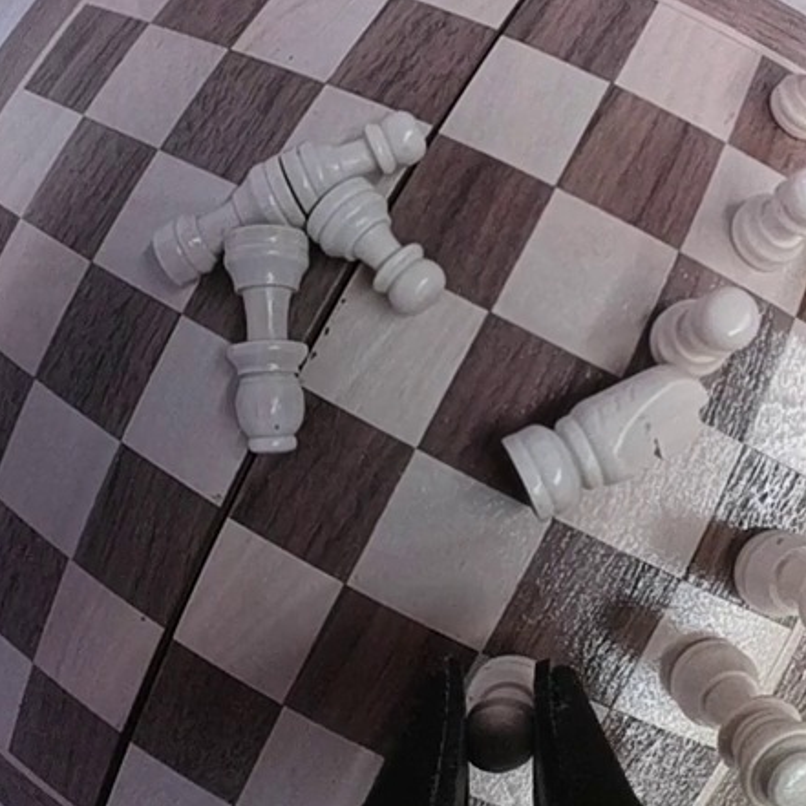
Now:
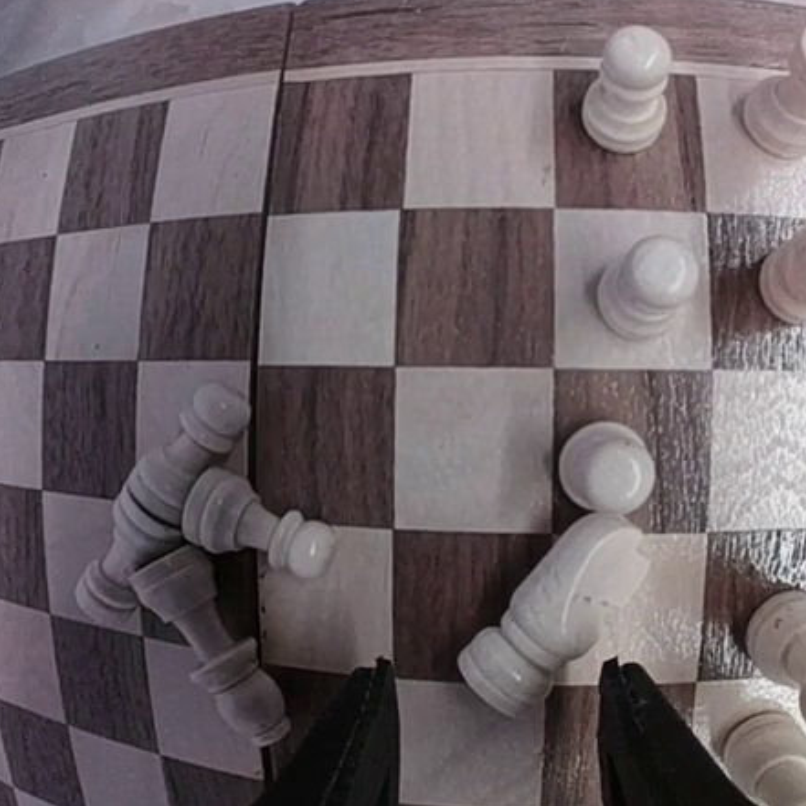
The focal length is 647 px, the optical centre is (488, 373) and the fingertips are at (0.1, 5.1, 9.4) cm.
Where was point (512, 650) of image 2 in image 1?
[563, 444]
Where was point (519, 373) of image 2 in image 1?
[651, 241]
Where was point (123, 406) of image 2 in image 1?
[290, 111]
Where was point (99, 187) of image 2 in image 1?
out of view
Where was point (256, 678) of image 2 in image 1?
[292, 382]
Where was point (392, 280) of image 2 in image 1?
[582, 126]
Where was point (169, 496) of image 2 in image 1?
[315, 180]
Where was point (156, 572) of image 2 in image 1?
[262, 234]
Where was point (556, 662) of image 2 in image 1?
[595, 475]
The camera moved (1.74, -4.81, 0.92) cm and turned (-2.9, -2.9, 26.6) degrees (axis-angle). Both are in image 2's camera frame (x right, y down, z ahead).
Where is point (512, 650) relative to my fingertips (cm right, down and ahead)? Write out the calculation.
Same point in image 1: (563, 444)
Lens distortion: large, but it mostly cancels out here
Without the rotation = (563, 444) rotated by (2.9, 2.9, -26.6) degrees = (612, 364)
Disparity in y = 364 − 650 = -286 px
Pixels from centre = 364 − 373 = -9 px
Depth = (focal length × move down − pixels from centre × move ahead) ÷ disparity = (647 × (-4.81) − (-9) × 0.92) ÷ (-286) = (-3112.07 − (-8.28)) ÷ (-286) = -3103.79 ÷ (-286) = 10.9 cm
Right of the camera ≈ 0.4 cm
Down from the camera ≈ 4.9 cm
Offset = (right, down, depth) − fingertips = (0.4, 4.9, 10.9) − (0.1, 5.1, 9.4) = (0.3, -0.2, 1.5) cm
Is that point where the fingertips would close? maybe
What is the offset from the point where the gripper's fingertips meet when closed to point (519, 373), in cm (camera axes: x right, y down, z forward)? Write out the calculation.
Same point in image 1: (651, 241)
Lens distortion: small
Without the rotation = (651, 241) rotated by (2.9, 2.9, -26.6) degrees = (601, 137)
Disparity in y = 137 − 373 = -236 px
Pixels from centre = 137 − 373 = -236 px
Depth = (focal length × move down − pixels from centre × move ahead) ÷ disparity = (647 × (-4.81) − (-236) × 0.92) ÷ (-236) = (-3112.07 − (-217.12)) ÷ (-236) = -2894.95 ÷ (-236) = 12.3 cm
Right of the camera = (x − centre x) × depth ÷ focal length = (519 − 488) × 12.3 ÷ 647 = 0.6 cm
Down from the camera = (y − centre y) × depth ÷ focal length = (373 − 373) × 12.3 ÷ 647 = 0.0 cm
Offset = (right, down, depth) − fingertips = (0.6, 0.0, 12.3) − (0.1, 5.1, 9.4) = (0.5, -5.1, 2.9) cm
Is that point where the fingertips would close? no
